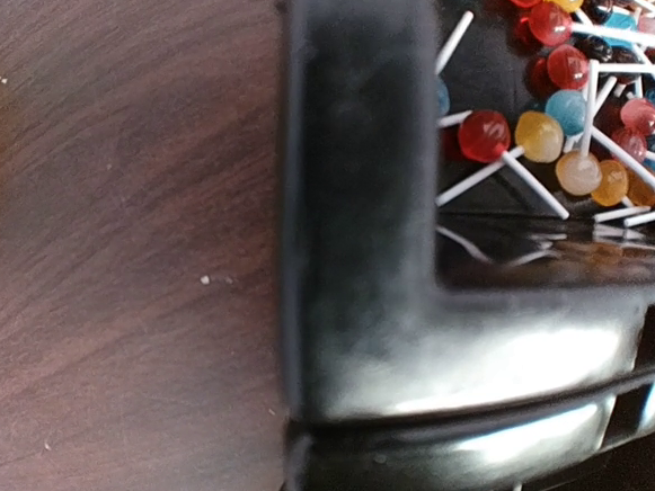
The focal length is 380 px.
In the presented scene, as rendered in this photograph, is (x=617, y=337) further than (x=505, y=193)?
No

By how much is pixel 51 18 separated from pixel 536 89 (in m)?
0.17

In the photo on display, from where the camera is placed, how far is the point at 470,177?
4.19 inches

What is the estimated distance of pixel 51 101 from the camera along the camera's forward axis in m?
0.10

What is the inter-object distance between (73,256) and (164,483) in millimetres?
110

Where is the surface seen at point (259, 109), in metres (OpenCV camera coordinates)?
(-0.020, -0.040, 0.107)

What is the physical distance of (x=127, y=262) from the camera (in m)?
0.12

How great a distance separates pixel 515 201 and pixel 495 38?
5.3 cm

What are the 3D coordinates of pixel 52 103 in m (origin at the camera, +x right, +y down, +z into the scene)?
(-0.094, -0.050, 0.100)

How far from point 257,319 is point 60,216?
7.9 cm

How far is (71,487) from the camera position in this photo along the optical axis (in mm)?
140

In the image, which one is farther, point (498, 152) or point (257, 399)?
point (257, 399)

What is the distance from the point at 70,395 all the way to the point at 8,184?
89 millimetres

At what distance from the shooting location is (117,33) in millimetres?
97

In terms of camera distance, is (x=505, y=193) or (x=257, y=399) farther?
(x=257, y=399)

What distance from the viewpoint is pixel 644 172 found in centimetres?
9.7

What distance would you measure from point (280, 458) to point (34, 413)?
0.388ft

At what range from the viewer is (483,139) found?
101 mm

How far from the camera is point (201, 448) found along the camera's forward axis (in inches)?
5.30

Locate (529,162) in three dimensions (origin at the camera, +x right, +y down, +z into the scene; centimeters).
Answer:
(6.5, -2.7, 10.8)

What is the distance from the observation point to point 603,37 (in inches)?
3.71
